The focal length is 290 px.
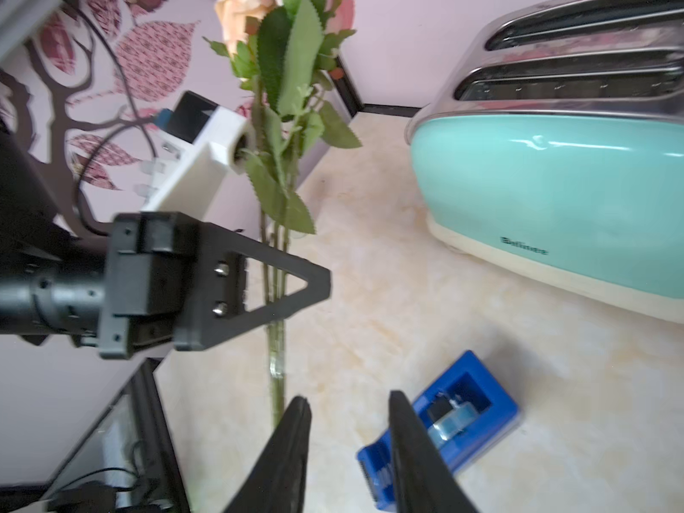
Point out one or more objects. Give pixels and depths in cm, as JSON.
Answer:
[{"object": "roll", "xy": [452, 422], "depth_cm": 24.3}]

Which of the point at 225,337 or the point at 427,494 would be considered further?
the point at 225,337

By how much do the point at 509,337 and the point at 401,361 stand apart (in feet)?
0.42

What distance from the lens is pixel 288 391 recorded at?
1.409 ft

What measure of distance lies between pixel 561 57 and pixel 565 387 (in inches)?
10.74

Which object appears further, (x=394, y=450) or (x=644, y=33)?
(x=644, y=33)

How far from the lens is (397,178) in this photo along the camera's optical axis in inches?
20.52

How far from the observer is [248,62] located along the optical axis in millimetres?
196

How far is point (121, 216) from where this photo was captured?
0.14 metres

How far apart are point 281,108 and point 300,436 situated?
18.3 centimetres

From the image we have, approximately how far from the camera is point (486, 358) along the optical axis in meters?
0.32

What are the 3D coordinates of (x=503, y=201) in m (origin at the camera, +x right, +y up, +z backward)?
(0.148, 0.048, -0.258)

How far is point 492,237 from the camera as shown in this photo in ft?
1.04

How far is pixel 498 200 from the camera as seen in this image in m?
0.26

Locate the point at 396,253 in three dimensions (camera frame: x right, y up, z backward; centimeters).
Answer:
(8.5, 0.6, -44.6)

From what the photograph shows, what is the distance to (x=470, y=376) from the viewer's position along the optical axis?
0.26 m

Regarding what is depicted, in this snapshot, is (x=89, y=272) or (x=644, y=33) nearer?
(x=89, y=272)

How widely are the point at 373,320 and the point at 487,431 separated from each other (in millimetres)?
195
